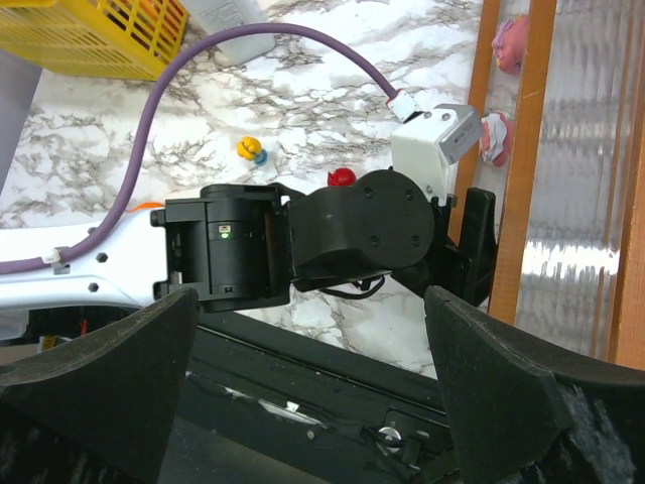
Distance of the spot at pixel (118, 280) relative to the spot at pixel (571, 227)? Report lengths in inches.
18.0 in or so.
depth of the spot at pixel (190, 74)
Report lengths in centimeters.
Around 63.1 cm.
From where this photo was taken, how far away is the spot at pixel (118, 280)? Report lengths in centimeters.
23.2 cm or so.
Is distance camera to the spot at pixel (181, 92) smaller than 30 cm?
no
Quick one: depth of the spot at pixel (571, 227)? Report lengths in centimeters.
It's roughly 44.6 cm from the lens.
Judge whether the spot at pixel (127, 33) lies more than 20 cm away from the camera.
yes
